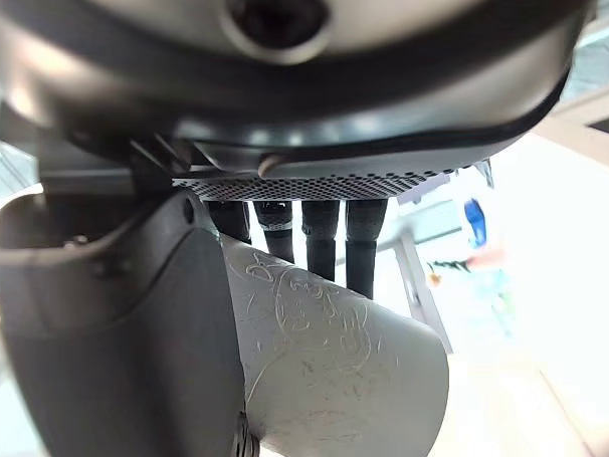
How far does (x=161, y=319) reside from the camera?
0.163ft

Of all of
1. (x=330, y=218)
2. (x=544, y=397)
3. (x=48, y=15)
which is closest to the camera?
(x=48, y=15)

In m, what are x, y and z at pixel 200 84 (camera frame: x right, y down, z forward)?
(-0.016, -0.022, 0.047)

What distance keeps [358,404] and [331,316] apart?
0.086 feet

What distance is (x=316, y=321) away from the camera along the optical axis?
9.5cm

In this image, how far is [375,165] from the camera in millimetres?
65

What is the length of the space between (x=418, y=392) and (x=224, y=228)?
8.9 cm

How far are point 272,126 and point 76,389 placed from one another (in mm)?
51

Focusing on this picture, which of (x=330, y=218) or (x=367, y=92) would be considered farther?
(x=330, y=218)

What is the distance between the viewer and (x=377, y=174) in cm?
7.0

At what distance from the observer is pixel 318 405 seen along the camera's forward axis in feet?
0.275

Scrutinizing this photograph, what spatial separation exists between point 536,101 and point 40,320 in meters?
0.088

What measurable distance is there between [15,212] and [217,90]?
0.035 metres

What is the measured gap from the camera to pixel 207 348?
2.40 inches

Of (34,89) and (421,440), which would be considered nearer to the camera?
(34,89)

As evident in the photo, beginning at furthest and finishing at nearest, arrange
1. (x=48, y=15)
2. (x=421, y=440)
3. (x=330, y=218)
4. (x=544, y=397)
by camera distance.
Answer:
1. (x=544, y=397)
2. (x=330, y=218)
3. (x=421, y=440)
4. (x=48, y=15)

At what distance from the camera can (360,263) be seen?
13.5 centimetres

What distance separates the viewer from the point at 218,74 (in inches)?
1.84

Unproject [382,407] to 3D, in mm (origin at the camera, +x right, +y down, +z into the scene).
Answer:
(23, 53, 88)

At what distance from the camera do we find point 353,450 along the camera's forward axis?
82 mm

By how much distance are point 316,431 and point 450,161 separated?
0.078m

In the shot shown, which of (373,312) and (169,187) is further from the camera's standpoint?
(373,312)

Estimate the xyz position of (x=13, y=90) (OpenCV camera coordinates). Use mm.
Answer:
(-43, -20, 46)
